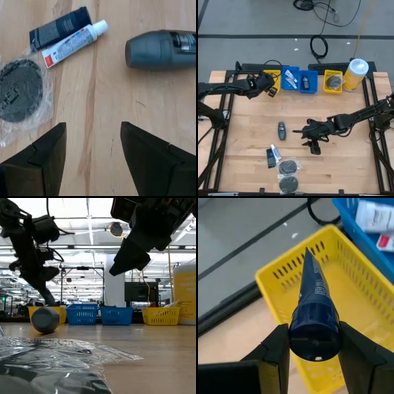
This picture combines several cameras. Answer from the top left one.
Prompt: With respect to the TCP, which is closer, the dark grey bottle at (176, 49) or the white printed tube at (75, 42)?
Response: The dark grey bottle

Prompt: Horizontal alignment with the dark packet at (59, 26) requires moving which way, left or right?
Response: Left

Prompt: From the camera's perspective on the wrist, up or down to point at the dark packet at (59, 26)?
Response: Up

